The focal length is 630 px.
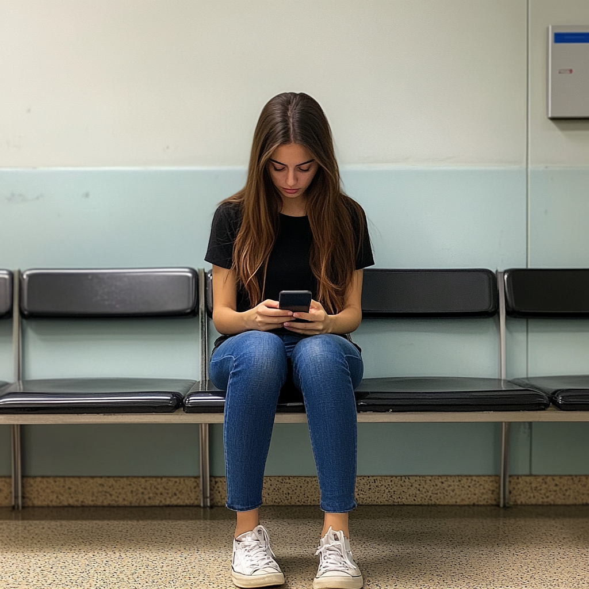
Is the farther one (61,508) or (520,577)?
(61,508)

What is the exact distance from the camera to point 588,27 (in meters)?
2.37

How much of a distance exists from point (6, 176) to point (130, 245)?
1.77 ft

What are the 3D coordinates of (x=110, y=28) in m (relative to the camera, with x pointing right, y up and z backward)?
(-0.70, 1.01, -2.39)

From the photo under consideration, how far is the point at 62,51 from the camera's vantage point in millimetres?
2396

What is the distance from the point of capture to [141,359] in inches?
94.8

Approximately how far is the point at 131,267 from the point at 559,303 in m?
1.58

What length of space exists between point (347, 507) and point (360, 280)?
0.72 m

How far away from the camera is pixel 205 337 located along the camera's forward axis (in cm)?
235

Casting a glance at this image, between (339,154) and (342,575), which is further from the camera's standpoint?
(339,154)

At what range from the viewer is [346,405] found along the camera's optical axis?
5.17 ft

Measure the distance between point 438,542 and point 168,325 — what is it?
48.1 inches

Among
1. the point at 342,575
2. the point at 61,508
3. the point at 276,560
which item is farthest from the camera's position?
the point at 61,508

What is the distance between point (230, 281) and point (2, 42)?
4.55ft

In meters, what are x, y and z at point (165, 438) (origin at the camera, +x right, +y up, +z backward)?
(-0.50, -0.56, -2.44)

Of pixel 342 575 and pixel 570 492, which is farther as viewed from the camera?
pixel 570 492

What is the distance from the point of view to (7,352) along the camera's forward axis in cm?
240

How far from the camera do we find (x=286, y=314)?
1.71 metres

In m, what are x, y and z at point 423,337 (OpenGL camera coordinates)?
(0.49, -0.17, -2.40)

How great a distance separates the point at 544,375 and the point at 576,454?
340 millimetres

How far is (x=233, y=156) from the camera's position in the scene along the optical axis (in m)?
2.41

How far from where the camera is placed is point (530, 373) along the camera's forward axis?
7.87ft

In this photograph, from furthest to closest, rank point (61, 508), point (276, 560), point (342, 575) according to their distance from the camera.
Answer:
point (61, 508), point (276, 560), point (342, 575)
